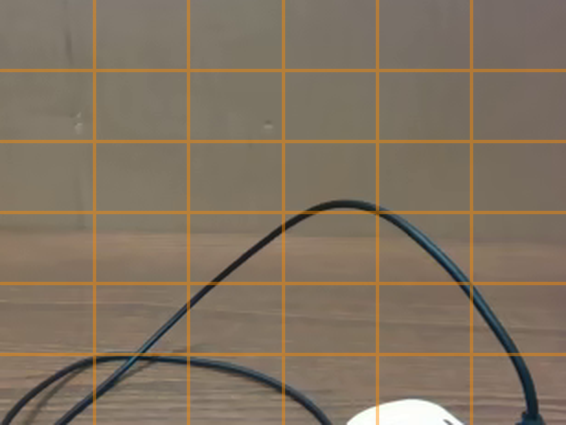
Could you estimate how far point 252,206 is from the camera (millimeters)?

631

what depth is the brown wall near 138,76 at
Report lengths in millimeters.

580

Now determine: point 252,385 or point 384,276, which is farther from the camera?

point 384,276

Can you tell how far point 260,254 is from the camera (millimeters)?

595

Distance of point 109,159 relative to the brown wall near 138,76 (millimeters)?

90

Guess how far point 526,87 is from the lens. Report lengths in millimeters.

606

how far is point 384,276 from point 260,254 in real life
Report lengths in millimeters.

119

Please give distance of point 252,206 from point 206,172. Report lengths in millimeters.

60

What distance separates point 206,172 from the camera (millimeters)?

616

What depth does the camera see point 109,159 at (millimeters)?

605

